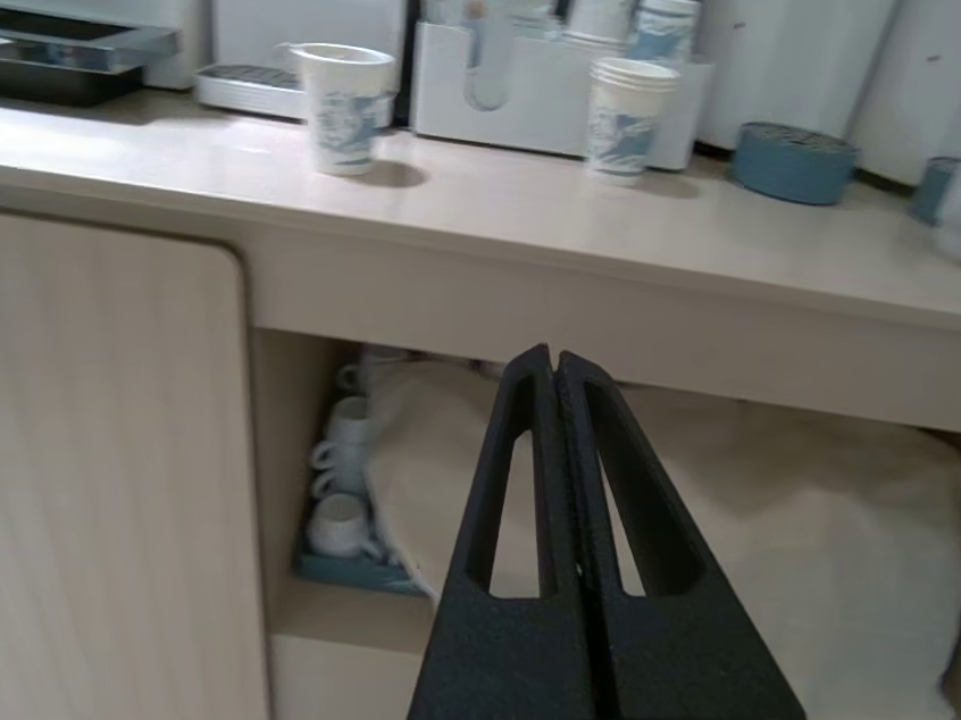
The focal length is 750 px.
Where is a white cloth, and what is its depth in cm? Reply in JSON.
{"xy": [820, 494], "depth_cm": 80.2}
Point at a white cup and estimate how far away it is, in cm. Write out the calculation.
Pixel: (340, 534)
Endpoints: (344, 558), (348, 496)
Apparent size = sqrt((348 - 344)^2 + (558 - 496)^2) = 62 px
True size: about 7.2 cm
Distance = focal length * true size / apparent size = 750 * 7.2 / 62 = 87.1 cm
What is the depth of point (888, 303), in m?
0.545
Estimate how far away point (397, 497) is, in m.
0.823
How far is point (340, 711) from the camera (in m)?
0.883
